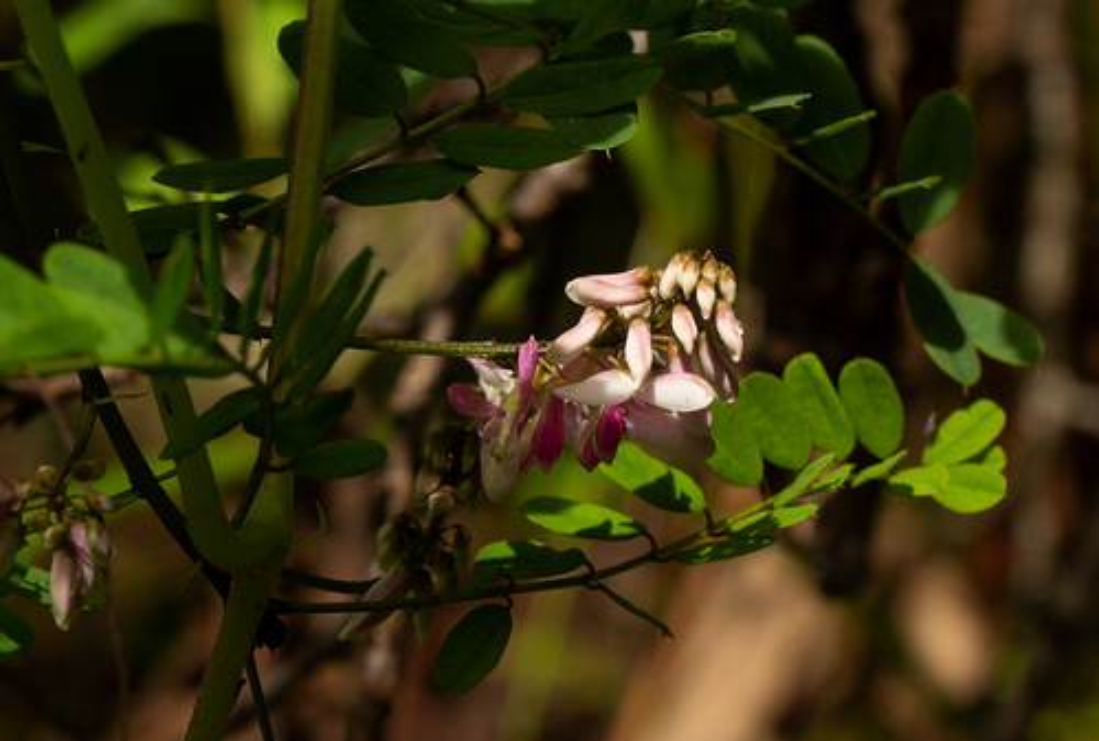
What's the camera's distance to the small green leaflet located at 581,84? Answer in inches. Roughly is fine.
6 in
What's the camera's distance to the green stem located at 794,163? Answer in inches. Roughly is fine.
8 in
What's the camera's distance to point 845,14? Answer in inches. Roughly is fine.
10 in
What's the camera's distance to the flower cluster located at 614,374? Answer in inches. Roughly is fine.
6 in
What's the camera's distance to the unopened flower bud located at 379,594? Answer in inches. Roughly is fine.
6 in
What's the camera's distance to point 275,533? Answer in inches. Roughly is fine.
6 in
